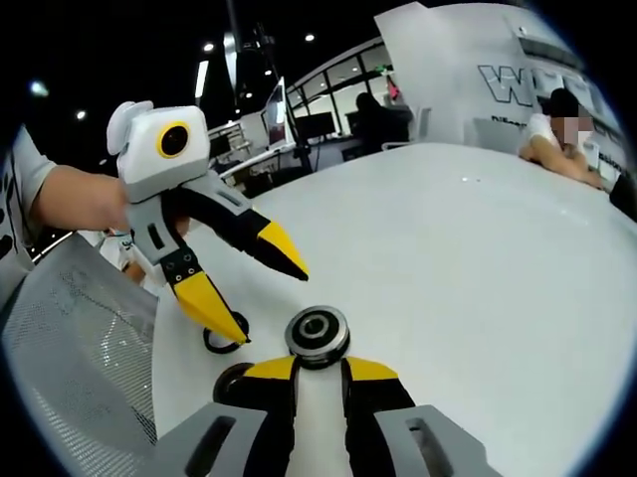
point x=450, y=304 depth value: 135 mm
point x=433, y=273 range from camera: 167 mm
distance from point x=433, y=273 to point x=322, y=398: 136 mm
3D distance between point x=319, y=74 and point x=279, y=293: 4441 mm
